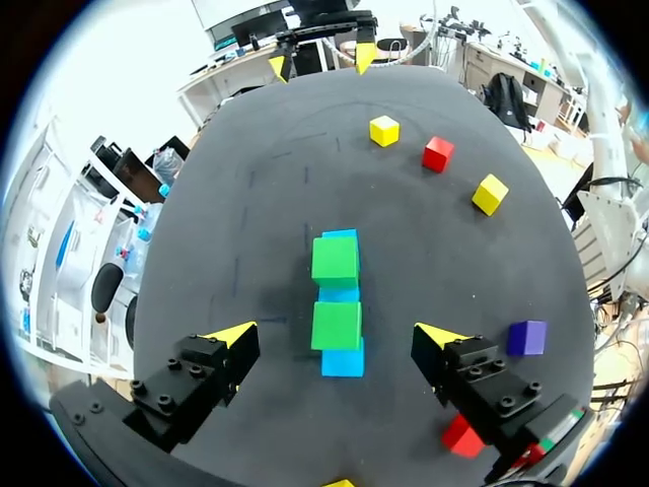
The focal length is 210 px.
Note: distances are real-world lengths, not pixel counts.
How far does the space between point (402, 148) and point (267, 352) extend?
297 mm

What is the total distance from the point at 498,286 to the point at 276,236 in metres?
0.244

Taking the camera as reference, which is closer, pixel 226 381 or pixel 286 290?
pixel 226 381

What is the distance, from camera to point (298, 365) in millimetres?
168

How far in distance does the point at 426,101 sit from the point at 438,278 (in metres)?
0.353

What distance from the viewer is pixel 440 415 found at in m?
0.126

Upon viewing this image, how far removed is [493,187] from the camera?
7.10 inches

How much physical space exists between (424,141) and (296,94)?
32.8 centimetres

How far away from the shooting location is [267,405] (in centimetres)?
15.3

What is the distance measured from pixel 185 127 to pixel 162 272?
8.964 feet

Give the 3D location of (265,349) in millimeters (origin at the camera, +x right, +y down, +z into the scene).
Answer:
(-66, 96, 179)

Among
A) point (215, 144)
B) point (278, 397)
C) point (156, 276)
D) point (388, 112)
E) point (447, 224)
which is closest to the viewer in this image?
point (278, 397)

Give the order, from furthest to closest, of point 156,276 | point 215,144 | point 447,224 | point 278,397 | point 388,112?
point 215,144
point 388,112
point 156,276
point 447,224
point 278,397

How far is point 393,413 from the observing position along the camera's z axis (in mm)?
136

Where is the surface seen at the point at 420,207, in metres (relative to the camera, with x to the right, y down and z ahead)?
(0.094, -0.045, 0.219)

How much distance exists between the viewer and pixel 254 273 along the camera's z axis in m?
0.216

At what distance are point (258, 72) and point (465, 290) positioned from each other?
128.76 inches

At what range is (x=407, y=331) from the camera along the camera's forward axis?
0.168 meters

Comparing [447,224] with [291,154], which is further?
[291,154]

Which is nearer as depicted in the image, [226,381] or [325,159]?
[226,381]

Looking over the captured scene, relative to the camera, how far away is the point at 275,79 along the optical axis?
2.153 m

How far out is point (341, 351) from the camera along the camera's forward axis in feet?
0.467

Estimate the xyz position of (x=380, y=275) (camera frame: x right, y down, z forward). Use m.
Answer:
(0.043, 0.025, 0.194)
